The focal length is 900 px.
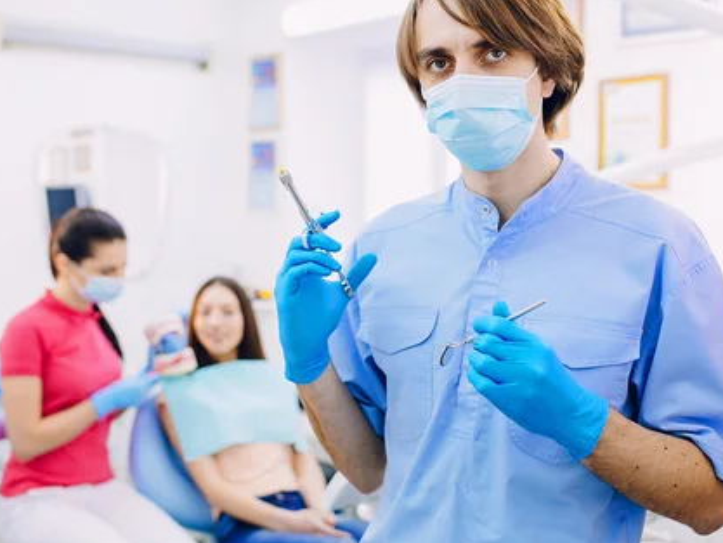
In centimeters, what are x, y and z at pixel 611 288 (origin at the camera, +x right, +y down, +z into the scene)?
(29, 2, 103)

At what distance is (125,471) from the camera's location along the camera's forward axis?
3.66m

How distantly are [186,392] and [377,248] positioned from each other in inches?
51.2

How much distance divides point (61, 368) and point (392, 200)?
185 cm

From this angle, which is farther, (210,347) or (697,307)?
(210,347)

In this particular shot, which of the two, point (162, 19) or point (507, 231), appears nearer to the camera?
point (507, 231)

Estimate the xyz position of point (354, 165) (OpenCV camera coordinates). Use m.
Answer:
(-0.03, -0.47, 3.97)

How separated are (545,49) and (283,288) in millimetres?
441

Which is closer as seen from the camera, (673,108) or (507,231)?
(507,231)

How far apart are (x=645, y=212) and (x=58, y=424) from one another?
1749mm

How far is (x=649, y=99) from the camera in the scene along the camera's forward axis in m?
2.48

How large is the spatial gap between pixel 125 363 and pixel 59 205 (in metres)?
0.70

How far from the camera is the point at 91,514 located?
2.34 m

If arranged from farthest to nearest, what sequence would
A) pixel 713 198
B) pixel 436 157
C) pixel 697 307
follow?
pixel 436 157 > pixel 713 198 > pixel 697 307

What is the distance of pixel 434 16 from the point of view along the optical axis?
108cm

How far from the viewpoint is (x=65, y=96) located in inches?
142

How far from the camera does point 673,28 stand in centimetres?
242

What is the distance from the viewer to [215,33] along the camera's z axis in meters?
3.99

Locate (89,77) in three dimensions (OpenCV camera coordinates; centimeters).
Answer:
(-110, -78, 366)

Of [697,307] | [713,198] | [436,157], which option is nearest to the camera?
[697,307]

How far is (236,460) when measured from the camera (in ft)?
8.01

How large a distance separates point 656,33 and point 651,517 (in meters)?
1.31

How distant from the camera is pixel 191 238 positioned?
13.1 ft
